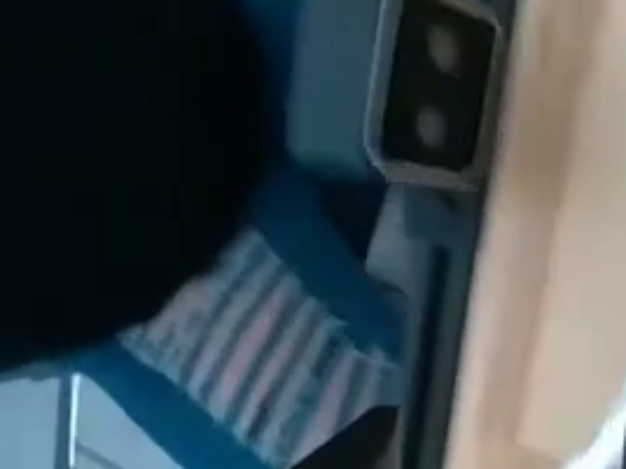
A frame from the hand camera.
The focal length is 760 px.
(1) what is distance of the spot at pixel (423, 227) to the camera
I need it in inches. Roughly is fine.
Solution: Roughly 8 in
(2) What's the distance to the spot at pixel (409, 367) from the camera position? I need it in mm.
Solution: Roughly 224 mm
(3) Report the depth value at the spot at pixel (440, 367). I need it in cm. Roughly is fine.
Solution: Roughly 21 cm
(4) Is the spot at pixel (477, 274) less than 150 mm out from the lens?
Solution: No
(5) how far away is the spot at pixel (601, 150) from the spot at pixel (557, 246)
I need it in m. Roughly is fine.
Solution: Roughly 0.03 m
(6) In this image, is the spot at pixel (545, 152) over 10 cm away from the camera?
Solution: Yes
